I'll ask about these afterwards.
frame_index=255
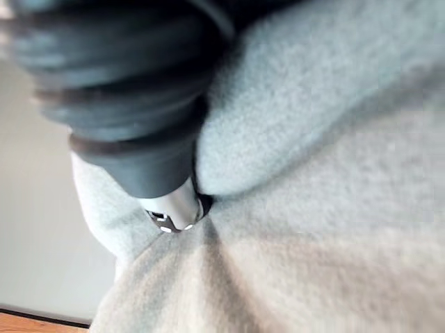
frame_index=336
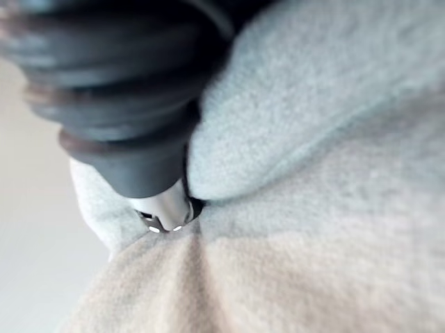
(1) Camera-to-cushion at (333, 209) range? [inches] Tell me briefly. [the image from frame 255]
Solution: Around 2.4 inches.
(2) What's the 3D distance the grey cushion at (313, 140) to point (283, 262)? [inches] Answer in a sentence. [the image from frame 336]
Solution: My estimate is 1.5 inches.
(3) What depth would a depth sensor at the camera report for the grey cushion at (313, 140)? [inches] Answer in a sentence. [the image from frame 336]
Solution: The camera is 2.5 inches from the grey cushion at (313, 140).
